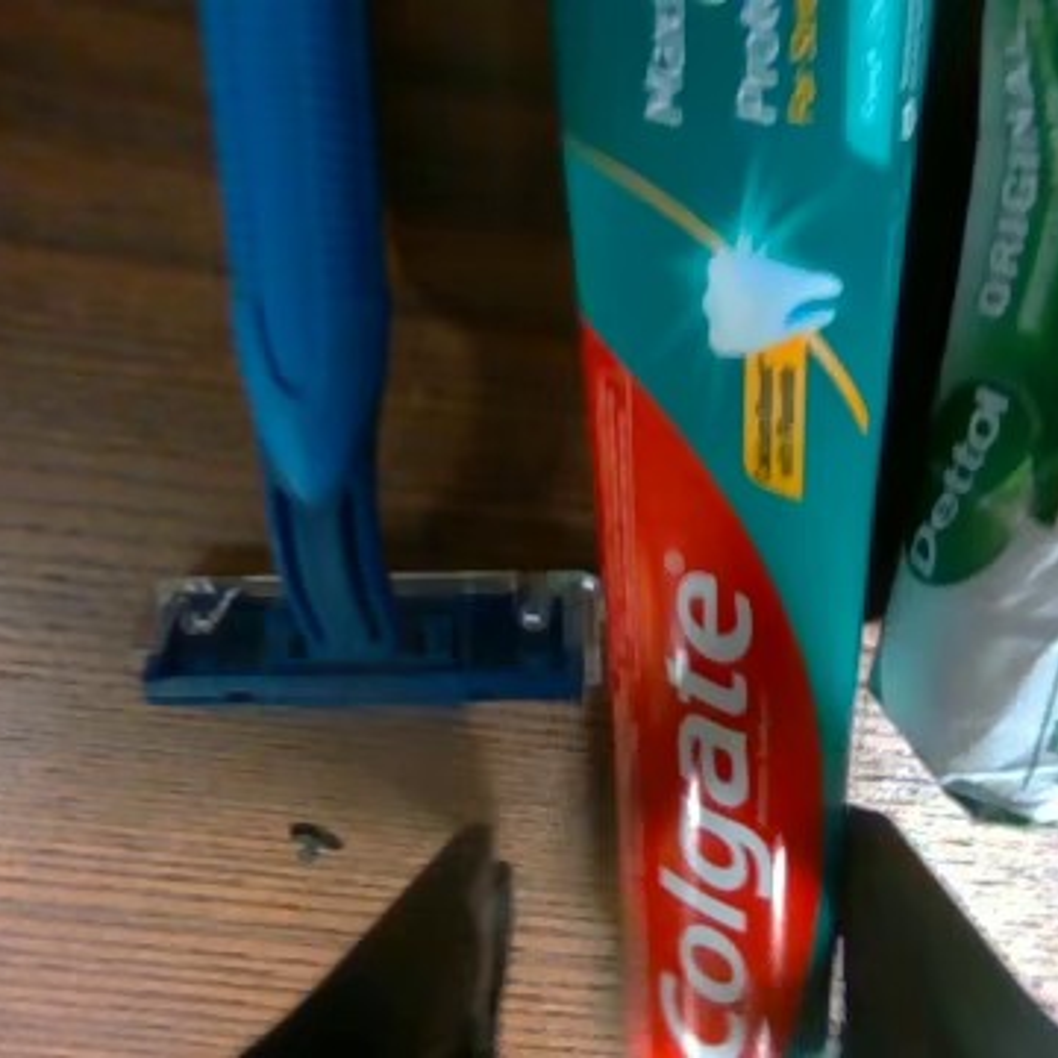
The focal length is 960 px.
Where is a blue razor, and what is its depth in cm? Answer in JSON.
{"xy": [330, 633], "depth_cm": 8.5}
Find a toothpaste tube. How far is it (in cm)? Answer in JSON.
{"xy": [742, 101], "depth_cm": 6.1}
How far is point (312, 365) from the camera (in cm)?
7.2
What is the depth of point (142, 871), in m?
0.105
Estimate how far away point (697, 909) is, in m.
0.082
